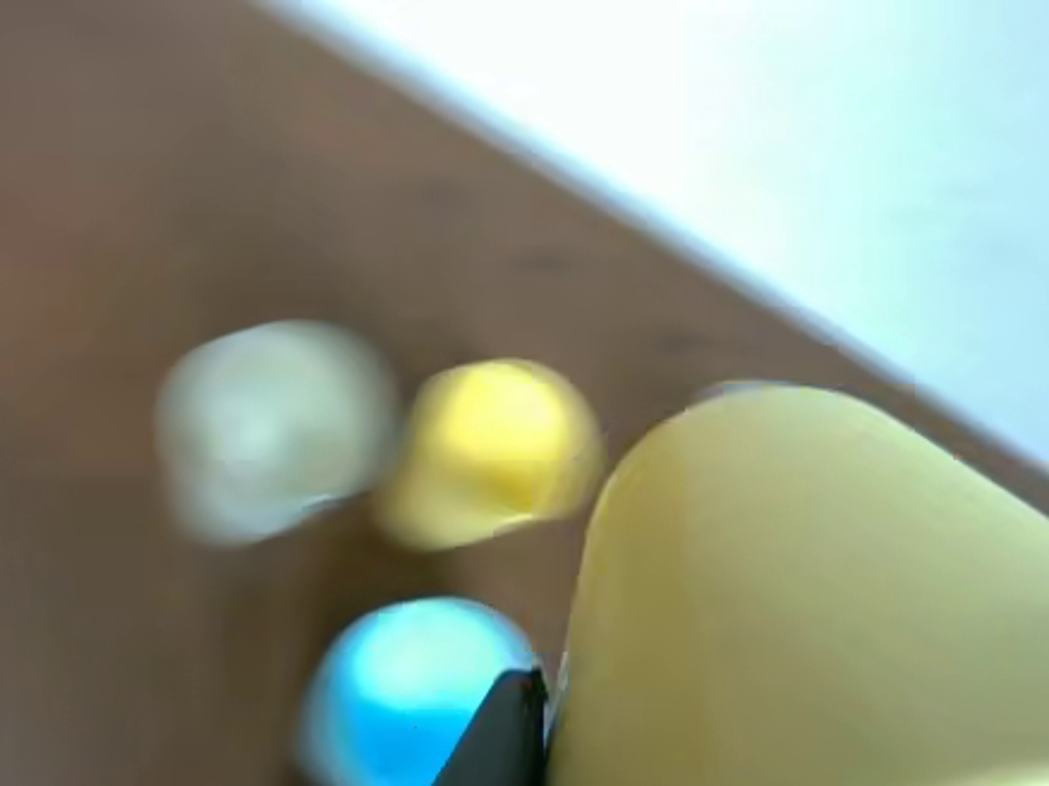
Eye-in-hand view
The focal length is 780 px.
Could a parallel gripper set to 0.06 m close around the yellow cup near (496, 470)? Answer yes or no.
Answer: No
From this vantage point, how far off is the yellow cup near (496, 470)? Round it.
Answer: Approx. 0.39 m
